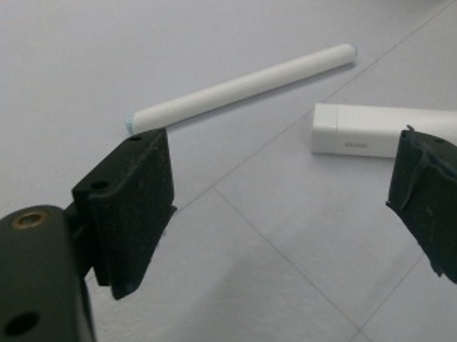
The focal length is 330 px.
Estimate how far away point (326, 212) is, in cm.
15.4
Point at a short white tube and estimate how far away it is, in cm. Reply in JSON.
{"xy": [373, 129], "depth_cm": 15.5}
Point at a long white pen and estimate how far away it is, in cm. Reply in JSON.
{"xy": [242, 87], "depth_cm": 19.4}
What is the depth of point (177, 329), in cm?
13.0
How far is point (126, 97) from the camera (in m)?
0.210
